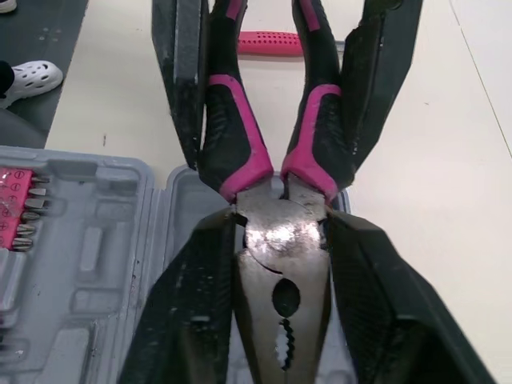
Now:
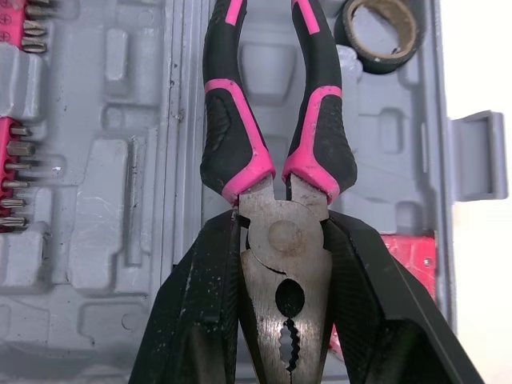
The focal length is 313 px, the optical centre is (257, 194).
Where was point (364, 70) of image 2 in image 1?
hidden
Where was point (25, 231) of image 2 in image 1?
out of view
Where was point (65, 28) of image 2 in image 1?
[52, 224]
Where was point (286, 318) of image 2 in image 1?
moved
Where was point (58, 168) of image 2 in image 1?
[22, 353]
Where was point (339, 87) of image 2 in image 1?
on the gripper
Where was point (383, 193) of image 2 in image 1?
hidden
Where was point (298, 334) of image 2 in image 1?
moved
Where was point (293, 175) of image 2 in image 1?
on the gripper
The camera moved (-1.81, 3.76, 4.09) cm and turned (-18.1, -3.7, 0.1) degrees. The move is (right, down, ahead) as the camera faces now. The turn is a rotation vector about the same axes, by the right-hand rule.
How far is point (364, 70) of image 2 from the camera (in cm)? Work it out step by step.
In image 1: hidden, so can't triangulate
Estimated depth ≈ 16.0 cm
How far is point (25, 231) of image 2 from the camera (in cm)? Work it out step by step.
In image 1: out of view, so can't triangulate
Estimated depth ≈ 12.4 cm
